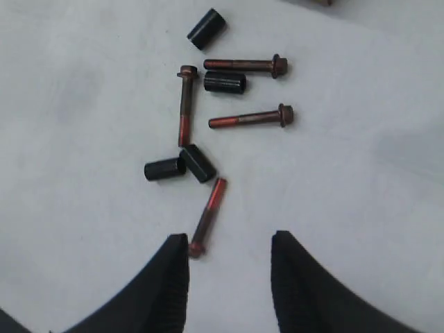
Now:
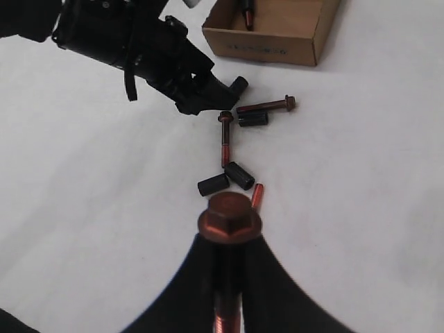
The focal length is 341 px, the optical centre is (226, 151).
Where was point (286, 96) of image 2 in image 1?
[276, 55]
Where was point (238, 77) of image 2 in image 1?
[211, 11]
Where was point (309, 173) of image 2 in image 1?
[287, 174]
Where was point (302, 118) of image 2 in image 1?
[292, 91]
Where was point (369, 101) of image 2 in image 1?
[392, 80]
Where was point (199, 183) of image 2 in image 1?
[146, 165]
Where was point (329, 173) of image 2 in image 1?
[313, 179]
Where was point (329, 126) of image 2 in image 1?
[326, 110]
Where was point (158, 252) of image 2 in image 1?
[100, 236]
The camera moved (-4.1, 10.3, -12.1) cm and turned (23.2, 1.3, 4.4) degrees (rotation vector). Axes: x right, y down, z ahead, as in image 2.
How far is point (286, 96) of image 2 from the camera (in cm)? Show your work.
Match in image 1: (276, 55)
Lens distortion: small
Without the rotation = (276, 55) rotated by (-23.2, -1.3, -4.4) degrees = (265, 193)
Disparity in y = 193 − 96 = 97 px
Pixels from centre = 193 − 151 = 42 px
Depth = (focal length × move down − pixels from centre × move ahead) / disparity = (341 × 10.3 − 42 × (-12.1)) / 97 = (3512.3 − (-508.2)) / 97 = 4020.5 / 97 = 41.4 cm
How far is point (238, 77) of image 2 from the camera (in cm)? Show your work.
Match in image 1: (211, 11)
Lens distortion: small
Without the rotation = (211, 11) rotated by (-23.2, -1.3, -4.4) degrees = (200, 158)
Disparity in y = 158 − 77 = 81 px
Pixels from centre = 158 − 151 = 7 px
Depth = (focal length × move down − pixels from centre × move ahead) / disparity = (341 × 10.3 − 7 × (-12.1)) / 81 = (3512.3 − (-84.7)) / 81 = 3597 / 81 = 44.4 cm
